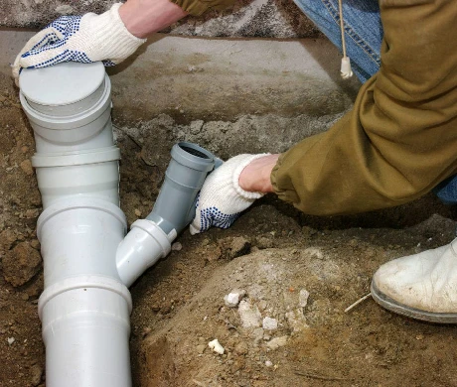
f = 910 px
Q1. How far off is the white pipe cap from whoever took this picture?
(A) 2 feet
(B) 4 feet
A1. (B)

Q2. Estimate depth: the white knit glove at (79, 42).
(A) 8 feet
(B) 4 feet
A2. (B)

Q3. Check whether the distance from the camera to the spot at pixel (177, 158) exceeds 8.4 feet.
(A) Yes
(B) No
A3. (B)

Q4. Quick one: depth of the pipe seam ring at (84, 285)?
(A) 4 feet
(B) 5 feet
(C) 8 feet
A4. (A)

Q5. What depth does the camera see the gray pvc pipe at (181, 187) at?
(A) 2 feet
(B) 4 feet
A5. (B)

Q6. How far back from the lens is the spot at pixel (248, 54)?
(A) 15 feet
(B) 8 feet
(C) 4 feet
A6. (C)

Q7. What's the depth to the spot at pixel (130, 145)?
(A) 2 feet
(B) 5 feet
(C) 3 feet
(D) 6 feet
A7. (B)

